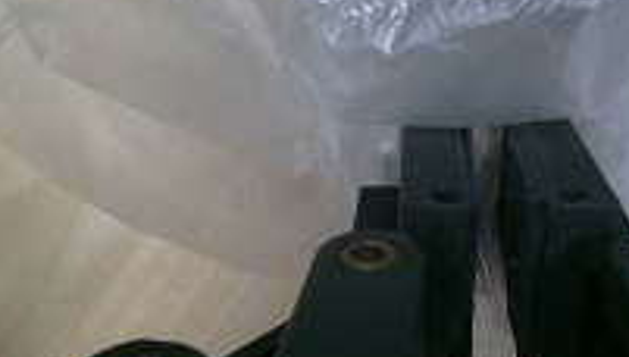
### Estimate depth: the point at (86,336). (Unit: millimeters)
130

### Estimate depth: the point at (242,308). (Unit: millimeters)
125

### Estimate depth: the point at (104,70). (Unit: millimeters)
128

